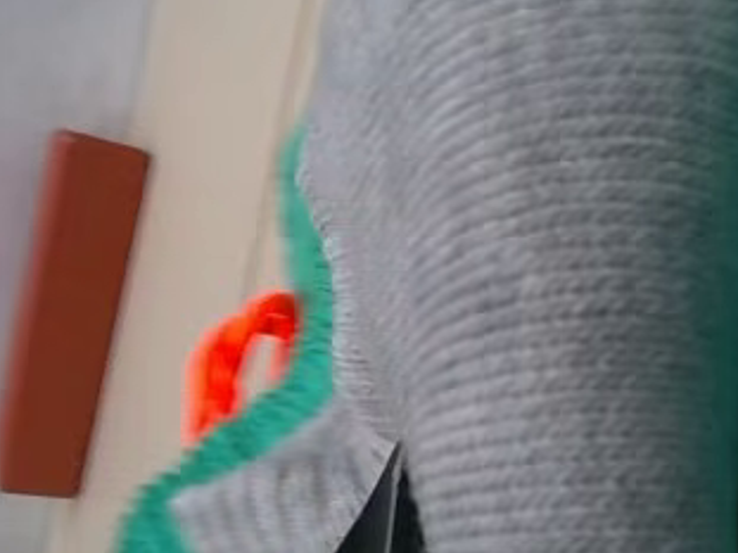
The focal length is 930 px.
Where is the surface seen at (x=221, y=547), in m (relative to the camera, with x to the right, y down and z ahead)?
(-0.020, 0.037, 0.127)

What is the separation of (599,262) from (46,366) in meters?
0.603

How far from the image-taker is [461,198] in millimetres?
61

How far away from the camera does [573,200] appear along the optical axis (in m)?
0.056

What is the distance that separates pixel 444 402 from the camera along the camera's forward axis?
61 millimetres

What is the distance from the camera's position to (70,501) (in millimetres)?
650

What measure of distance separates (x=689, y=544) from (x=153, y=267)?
51.4cm

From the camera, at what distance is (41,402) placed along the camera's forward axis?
616mm

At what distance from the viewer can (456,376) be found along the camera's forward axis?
6.0cm

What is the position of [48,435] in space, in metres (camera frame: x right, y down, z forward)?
(-0.204, 0.103, 0.620)

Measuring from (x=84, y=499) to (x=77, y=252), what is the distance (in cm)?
15.6

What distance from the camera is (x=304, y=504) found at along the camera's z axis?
11.9 cm

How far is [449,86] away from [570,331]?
0.019 m

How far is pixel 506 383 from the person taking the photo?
57 mm

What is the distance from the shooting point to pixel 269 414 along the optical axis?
0.148 meters

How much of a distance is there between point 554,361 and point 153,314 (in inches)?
19.18

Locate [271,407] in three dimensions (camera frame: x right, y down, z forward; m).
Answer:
(-0.015, 0.021, 0.149)

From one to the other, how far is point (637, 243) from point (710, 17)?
0.016 meters
